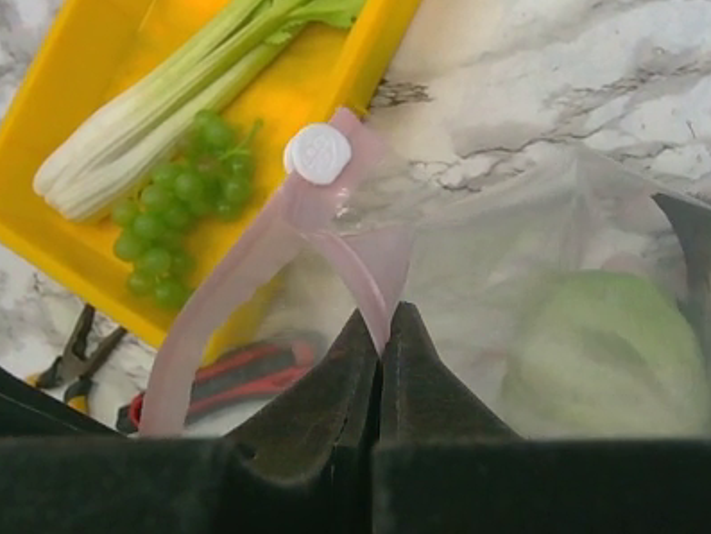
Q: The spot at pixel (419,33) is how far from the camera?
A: About 46.0cm.
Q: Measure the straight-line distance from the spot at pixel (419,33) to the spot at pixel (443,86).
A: About 4.4cm.
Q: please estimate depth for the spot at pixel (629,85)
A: About 39.5cm.
